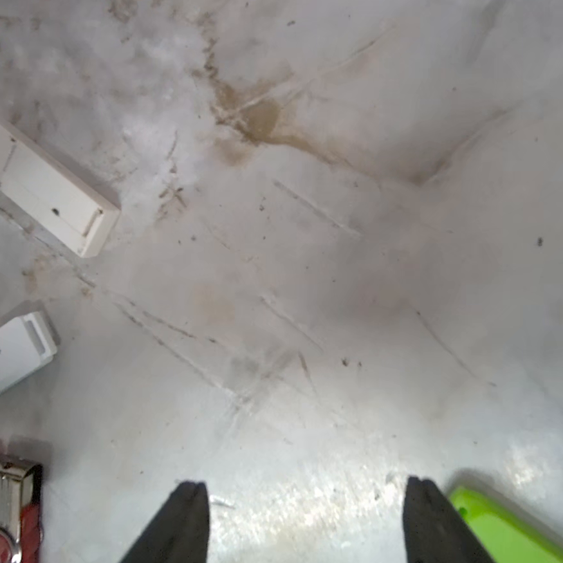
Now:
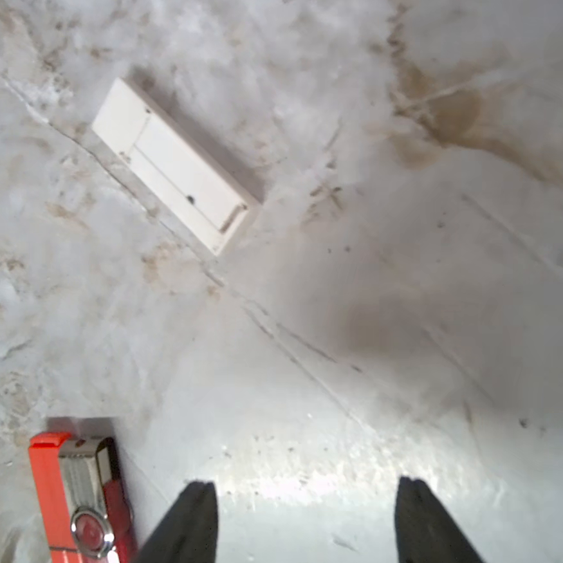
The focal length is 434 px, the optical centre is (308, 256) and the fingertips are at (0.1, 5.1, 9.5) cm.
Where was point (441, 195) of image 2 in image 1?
[259, 184]
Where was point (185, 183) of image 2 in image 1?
[50, 198]
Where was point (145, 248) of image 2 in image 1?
[24, 262]
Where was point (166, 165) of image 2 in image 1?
[33, 184]
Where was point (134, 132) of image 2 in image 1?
[2, 159]
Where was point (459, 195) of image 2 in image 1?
[272, 183]
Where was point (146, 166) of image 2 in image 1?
[15, 188]
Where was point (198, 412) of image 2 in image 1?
[84, 406]
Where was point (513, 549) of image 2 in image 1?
[353, 474]
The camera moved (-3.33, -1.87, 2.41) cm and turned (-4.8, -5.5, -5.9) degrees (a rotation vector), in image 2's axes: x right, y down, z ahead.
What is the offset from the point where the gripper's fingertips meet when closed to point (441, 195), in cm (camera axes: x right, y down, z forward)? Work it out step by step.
Same point in image 1: (259, 184)
Lens distortion: small
With the camera's turn undone = (259, 184) rotated by (4.8, 5.5, 5.9) degrees = (310, 144)
Parallax in x = 310 - 441 = -131 px
Pixels from centre = 310 - 308 = 2 px
Depth = (focal length × move right - pixels from centre × move ahead) / parallax = (434 × (-3.33) - 2 × 2.41) / (-131) = (-1445.22 - 4.82) / (-131) = -1450.04 / (-131) = 11.1 cm
Right of the camera = (x - centre x) × depth / focal length = (441 - 308) × 11.1 / 434 = 3.4 cm
Down from the camera = (y - centre y) × depth / focal length = (195 - 256) × 11.1 / 434 = -1.6 cm
From the fingertips = (right, down, depth) - fingertips = (3.4, -1.6, 11.1) - (0.1, 5.1, 9.5) = (3.3, -6.7, 1.6) cm
Would the fingertips close on that exact spot? no
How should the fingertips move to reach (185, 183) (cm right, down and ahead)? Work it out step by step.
Same point in image 1: (50, 198)
Lens distortion: small
With the camera's turn undone = (50, 198) rotated by (4.8, 5.5, 5.9) degrees = (108, 141)
Parallax in x = 108 - 185 = -77 px
Pixels from centre = 108 - 308 = -200 px
Depth = (focal length × move right - pixels from centre × move ahead) / parallax = (434 × (-3.33) - (-200) × 2.41) / (-77) = (-1445.22 - (-482)) / (-77) = -963.22 / (-77) = 12.5 cm
Right of the camera = (x - centre x) × depth / focal length = (185 - 308) × 12.5 / 434 = -3.5 cm
Down from the camera = (y - centre y) × depth / focal length = (183 - 256) × 12.5 / 434 = -2.1 cm
From the fingertips = (right, down, depth) - fingertips = (-3.5, -2.1, 12.5) - (0.1, 5.1, 9.5) = (-3.6, -7.2, 3.0) cm
Would the fingertips close on that exact spot? no
